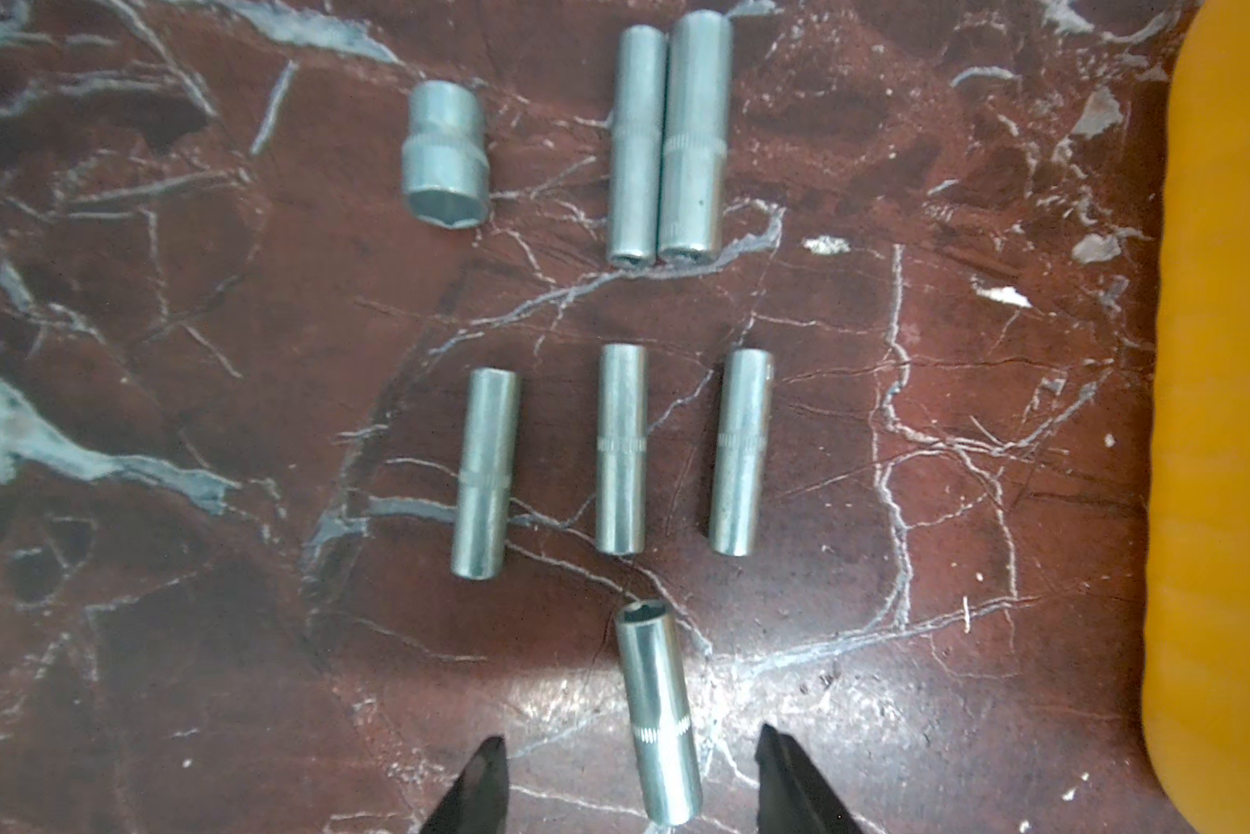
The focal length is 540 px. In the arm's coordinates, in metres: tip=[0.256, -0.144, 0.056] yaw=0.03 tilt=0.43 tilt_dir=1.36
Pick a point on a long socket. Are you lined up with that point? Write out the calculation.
Long socket: pixel (645, 622)
Where the gripper would land: (620, 671)
Offset right in the picture ≈ 0.006 m
Offset up in the picture ≈ 0.011 m
Picture right, in the arm's axes = (cos(yaw), sin(yaw)) = (cos(0.03), sin(0.03)) = (1.000, 0.030)
Picture up, in the arm's axes = (-sin(yaw), cos(yaw)) = (-0.030, 1.000)
Move = offset right × picture right + offset up × picture up = 0.006 × (1.000, 0.030) + 0.011 × (-0.030, 1.000) = (0.006, 0.011) m
New position = tip + move = (0.256, -0.144) + (0.006, 0.011) = (0.262, -0.133) m
Distance to move = √(0.006² + 0.011²) = 0.013 m
Lined up (within 0.02 m)? 0.013 < 0.02, so yes
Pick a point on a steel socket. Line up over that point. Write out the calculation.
Steel socket: pixel (704, 37)
Where the gripper would land: (620, 671)
Offset right in the picture ≈ 0.019 m
Offset up in the picture ≈ 0.133 m
Picture right, in the arm's axes = (cos(yaw), sin(yaw)) = (cos(0.03), sin(0.03)) = (1.000, 0.030)
Picture up, in the arm's axes = (-sin(yaw), cos(yaw)) = (-0.030, 1.000)
Move = offset right × picture right + offset up × picture up = 0.019 × (1.000, 0.030) + 0.133 × (-0.030, 1.000) = (0.015, 0.134) m
New position = tip + move = (0.256, -0.144) + (0.015, 0.134) = (0.271, -0.010) m
Distance to move = √(0.015² + 0.134²) = 0.135 m
Lined up before the move (within 0.02 m)? 0.135 ≥ 0.02, so no
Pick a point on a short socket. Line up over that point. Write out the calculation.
Short socket: pixel (446, 138)
Where the gripper would land: (620, 671)
Offset right in the picture ≈ -0.037 m
Offset up in the picture ≈ 0.110 m
Picture right, in the arm's axes = (cos(yaw), sin(yaw)) = (cos(0.03), sin(0.03)) = (1.000, 0.030)
Picture up, in the arm's axes = (-sin(yaw), cos(yaw)) = (-0.030, 1.000)
Move = offset right × picture right + offset up × picture up = -0.037 × (1.000, 0.030) + 0.110 × (-0.030, 1.000) = (-0.040, 0.109) m
New position = tip + move = (0.256, -0.144) + (-0.040, 0.109) = (0.216, -0.035) m
Distance to move = √((-0.040)² + 0.109²) = 0.116 m
Lined up before the move (within 0.02 m)? 0.116 ≥ 0.02, so no
